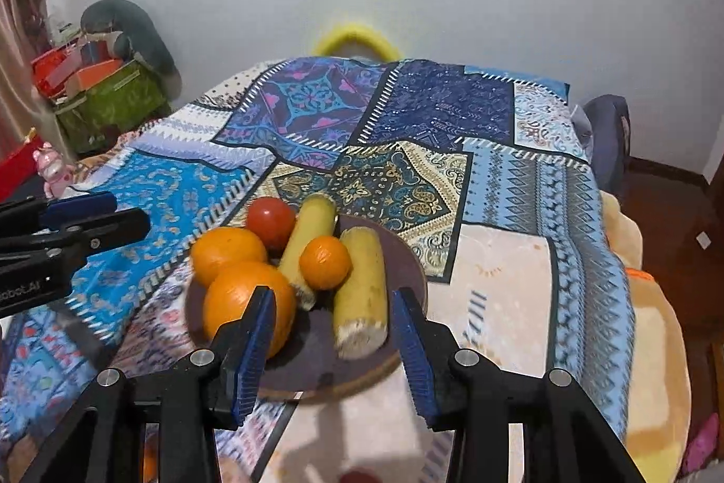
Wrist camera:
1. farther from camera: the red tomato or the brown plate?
the red tomato
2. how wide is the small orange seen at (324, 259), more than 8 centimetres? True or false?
false
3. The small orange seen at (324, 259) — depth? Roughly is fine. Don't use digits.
twenty-one centimetres
